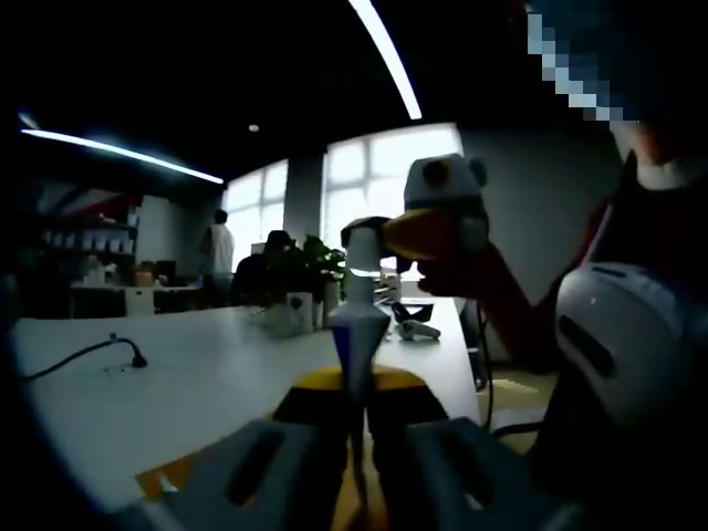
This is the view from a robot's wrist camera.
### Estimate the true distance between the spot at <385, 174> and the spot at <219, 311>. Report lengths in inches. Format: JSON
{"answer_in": 96.9}

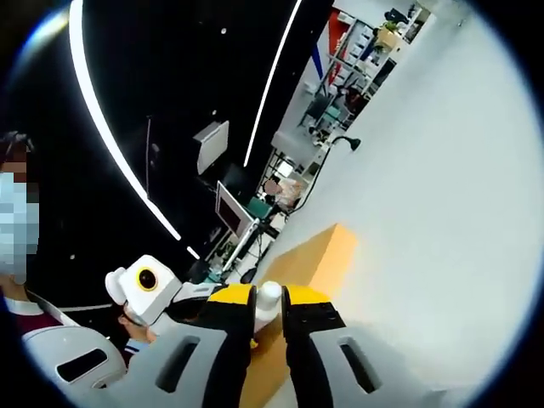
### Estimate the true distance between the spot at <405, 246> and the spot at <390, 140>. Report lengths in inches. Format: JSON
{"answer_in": 8.4}

